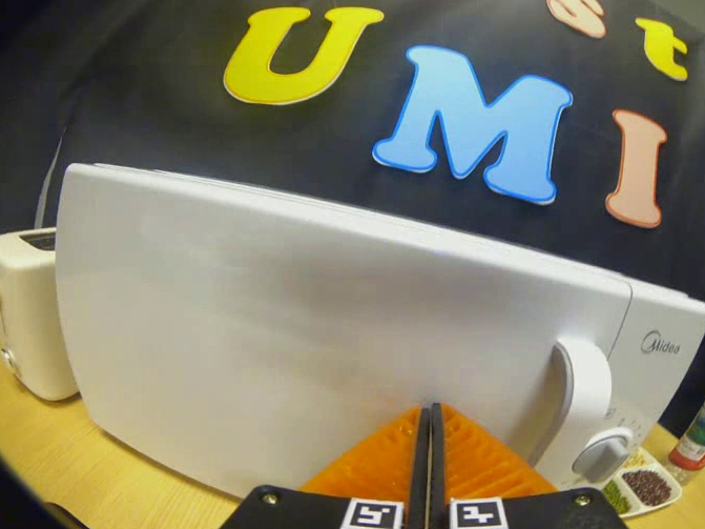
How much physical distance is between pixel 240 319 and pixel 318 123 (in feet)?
1.773

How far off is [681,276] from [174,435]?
2.837 feet

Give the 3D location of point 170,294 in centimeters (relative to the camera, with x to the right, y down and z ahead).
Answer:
(-8.3, 1.4, 13.9)

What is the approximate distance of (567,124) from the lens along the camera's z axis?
51.5cm

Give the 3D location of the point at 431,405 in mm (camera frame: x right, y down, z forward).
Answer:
(30, 68, 131)

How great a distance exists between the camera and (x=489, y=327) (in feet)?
0.398

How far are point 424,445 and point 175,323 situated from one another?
0.391 ft

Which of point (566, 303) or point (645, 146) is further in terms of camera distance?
point (645, 146)

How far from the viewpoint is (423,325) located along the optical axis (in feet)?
0.410

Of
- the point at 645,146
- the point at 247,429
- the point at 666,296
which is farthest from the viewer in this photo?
the point at 645,146

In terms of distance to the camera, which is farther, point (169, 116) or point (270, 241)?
point (169, 116)

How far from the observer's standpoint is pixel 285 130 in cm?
58.5

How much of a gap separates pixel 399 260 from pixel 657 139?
0.791 metres

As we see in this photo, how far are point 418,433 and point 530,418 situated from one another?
56 millimetres

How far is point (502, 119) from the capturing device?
531 mm

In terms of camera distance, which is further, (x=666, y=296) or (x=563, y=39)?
(x=563, y=39)

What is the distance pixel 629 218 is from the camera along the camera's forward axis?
1.661 feet

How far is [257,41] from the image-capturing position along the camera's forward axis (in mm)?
579

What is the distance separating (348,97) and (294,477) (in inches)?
24.90

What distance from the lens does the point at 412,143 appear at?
55.6 cm

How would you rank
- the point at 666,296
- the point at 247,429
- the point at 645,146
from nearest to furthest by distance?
the point at 666,296, the point at 247,429, the point at 645,146

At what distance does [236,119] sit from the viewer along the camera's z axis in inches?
23.39

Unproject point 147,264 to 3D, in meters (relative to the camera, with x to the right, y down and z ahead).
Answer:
(-0.096, -0.001, 0.139)
